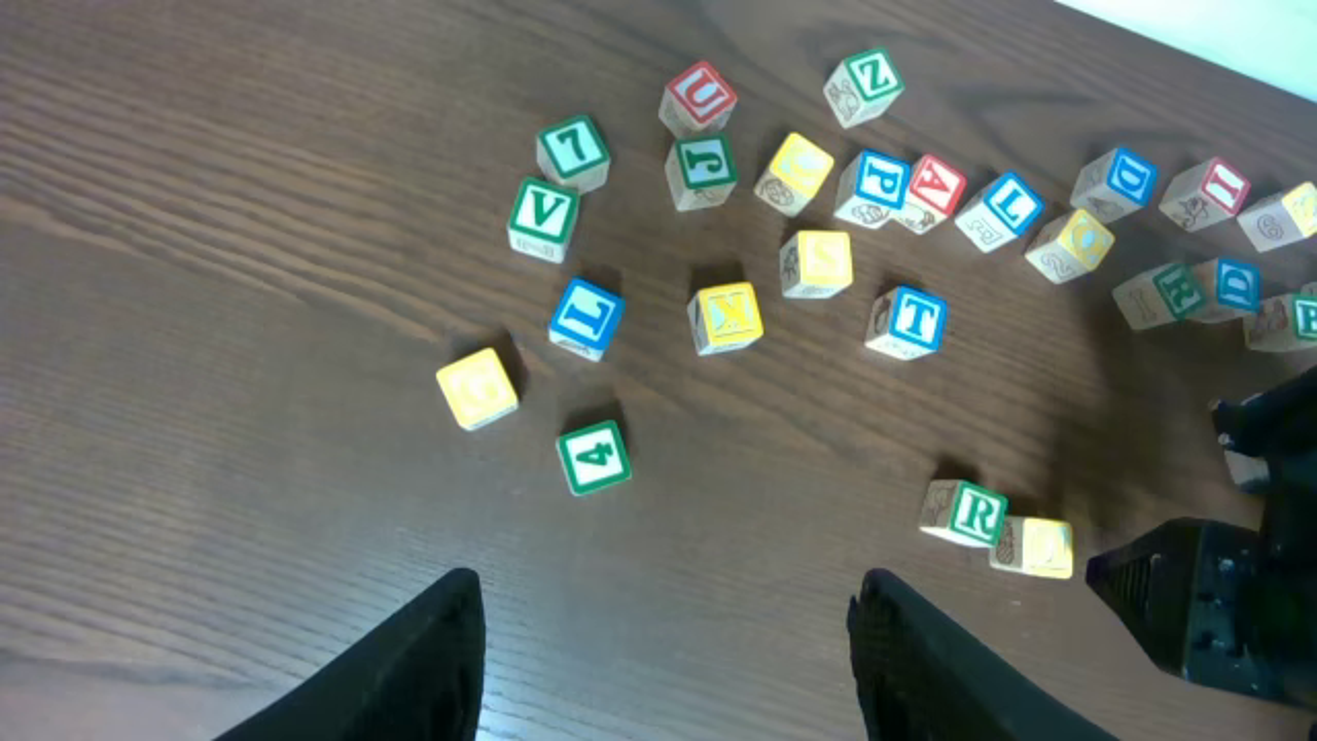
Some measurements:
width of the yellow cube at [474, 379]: 29 mm
